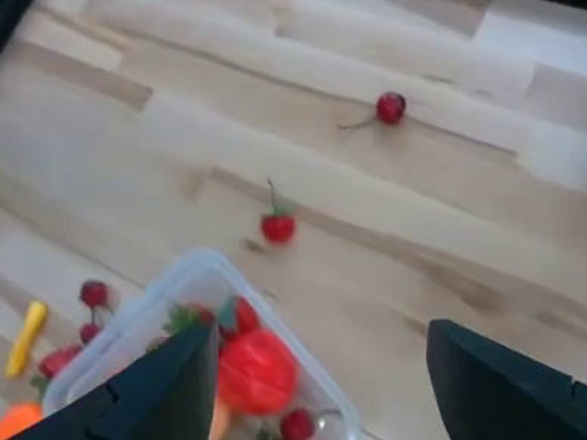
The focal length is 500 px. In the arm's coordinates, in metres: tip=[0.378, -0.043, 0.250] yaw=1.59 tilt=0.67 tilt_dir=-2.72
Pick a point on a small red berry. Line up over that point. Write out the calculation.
Small red berry: at (296, 422)
Spot straight below the gripper: (412, 369)
Gap right in the image: about -0.078 m
Gap up in the image: about -0.036 m
Image right, in the arm's axes = (cos(yaw), sin(yaw)) = (cos(1.59), sin(1.59)) = (-0.019, 1.000)
Image up, in the arm's axes = (-sin(yaw), cos(yaw)) = (-1.000, -0.019)
Move = gap right * image right + gap up * image up = -0.078 * (-0.019, 1.000) + (-0.036) * (-1.000, -0.019) = (0.037, -0.077) m
New position = tip + move = (0.378, -0.043) + (0.037, -0.077) = (0.415, -0.120) m
Length of the move = sqrt(0.037^2 + (-0.077)^2) = 0.085 m
Lined up before the move (within 0.02 m)? 0.085 >= 0.02, so no
